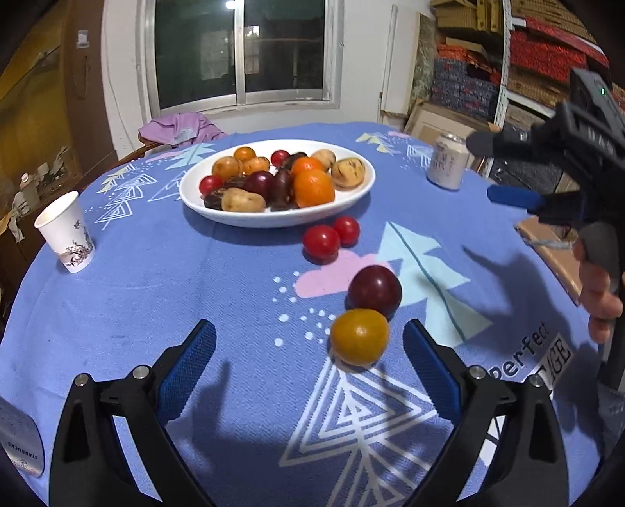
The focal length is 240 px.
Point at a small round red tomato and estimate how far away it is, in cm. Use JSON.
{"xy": [322, 241], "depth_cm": 20.3}
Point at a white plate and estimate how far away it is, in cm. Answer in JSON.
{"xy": [190, 185], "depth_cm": 28.2}
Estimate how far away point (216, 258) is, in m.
0.218
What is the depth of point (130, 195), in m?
0.326
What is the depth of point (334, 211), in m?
0.232
